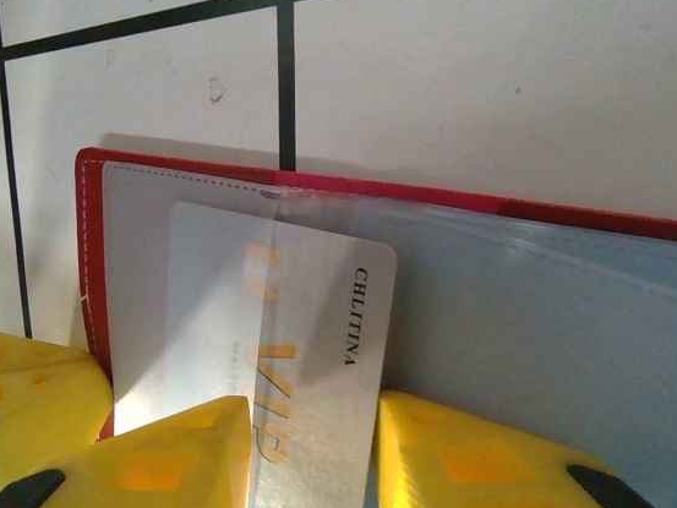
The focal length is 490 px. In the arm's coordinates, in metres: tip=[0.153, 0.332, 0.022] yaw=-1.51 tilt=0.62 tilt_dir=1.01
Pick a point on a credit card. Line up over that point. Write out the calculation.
Credit card: at (276, 311)
Going straight down, the gripper lands at: (314, 417)
Gap right in the image ≈ -0.009 m
Gap up in the image ≈ 0.020 m
Image right, in the arm's axes = (cos(yaw), sin(yaw)) = (cos(-1.51), sin(-1.51)) = (0.061, -0.998)
Image up, in the arm's axes = (-sin(yaw), cos(yaw)) = (0.998, 0.061)
Move = gap right × image right + gap up × image up = -0.009 × (0.061, -0.998) + 0.020 × (0.998, 0.061) = (0.019, 0.010) m
New position = tip + move = (0.153, 0.332) + (0.019, 0.010) = (0.172, 0.342) m
Distance to move = √(0.019² + 0.010²) = 0.021 m
Lined up before moving (within 0.02 m)? 0.021 ≥ 0.02, so no
